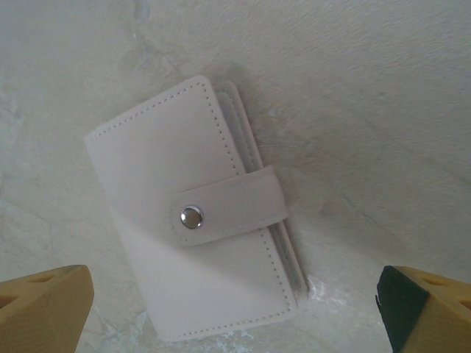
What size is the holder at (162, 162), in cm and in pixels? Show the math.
Actual span ~ 10.4 cm
Opposite edges: (157, 96), (243, 327)
Apparent span = sqrt((243 - 157)**2 + (327 - 96)**2) = 246 px
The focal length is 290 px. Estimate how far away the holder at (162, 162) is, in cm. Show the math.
Distance = focal length * actual span / apparent span = 290 * 10.4 / 246 = 12.3 cm
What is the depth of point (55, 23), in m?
0.157
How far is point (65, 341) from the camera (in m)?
0.082
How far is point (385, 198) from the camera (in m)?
0.115
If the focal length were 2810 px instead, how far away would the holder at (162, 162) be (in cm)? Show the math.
Distance = focal length * actual span / apparent span = 2810 * 10.4 / 246 = 118.8 cm
